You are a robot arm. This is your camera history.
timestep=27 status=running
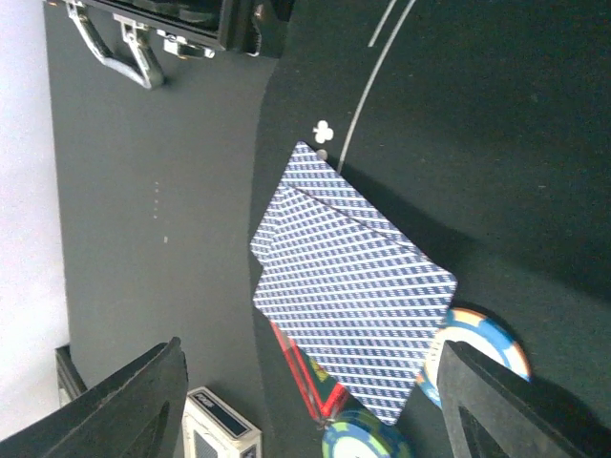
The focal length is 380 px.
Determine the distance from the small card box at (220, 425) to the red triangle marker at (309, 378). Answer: 94 mm
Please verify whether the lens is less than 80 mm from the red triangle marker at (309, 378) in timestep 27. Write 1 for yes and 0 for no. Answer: 0
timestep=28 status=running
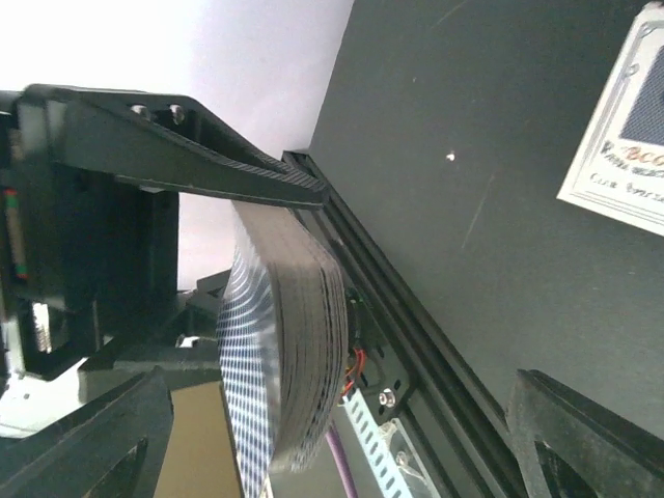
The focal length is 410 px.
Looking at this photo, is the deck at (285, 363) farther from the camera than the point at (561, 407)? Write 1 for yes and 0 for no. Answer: 1
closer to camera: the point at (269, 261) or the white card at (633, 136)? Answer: the point at (269, 261)
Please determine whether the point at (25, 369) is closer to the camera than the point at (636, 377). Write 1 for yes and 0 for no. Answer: 1
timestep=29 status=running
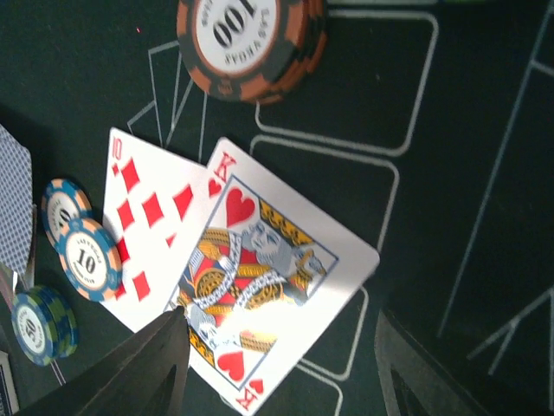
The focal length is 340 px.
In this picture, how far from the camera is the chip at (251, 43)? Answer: 86 mm
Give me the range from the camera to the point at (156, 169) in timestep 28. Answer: 120 mm
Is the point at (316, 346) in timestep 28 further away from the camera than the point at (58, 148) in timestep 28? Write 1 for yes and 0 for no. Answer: 0
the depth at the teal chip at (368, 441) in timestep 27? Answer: 145 mm
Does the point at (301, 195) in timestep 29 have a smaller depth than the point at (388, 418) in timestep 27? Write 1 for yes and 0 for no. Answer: 1
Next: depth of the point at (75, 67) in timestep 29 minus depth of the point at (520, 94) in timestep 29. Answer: 71 mm
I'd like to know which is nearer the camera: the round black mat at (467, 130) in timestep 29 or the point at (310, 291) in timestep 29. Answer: the round black mat at (467, 130) in timestep 29
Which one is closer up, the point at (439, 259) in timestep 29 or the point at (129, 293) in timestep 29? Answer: the point at (439, 259) in timestep 29
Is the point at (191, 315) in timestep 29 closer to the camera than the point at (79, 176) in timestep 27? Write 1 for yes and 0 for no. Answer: 1
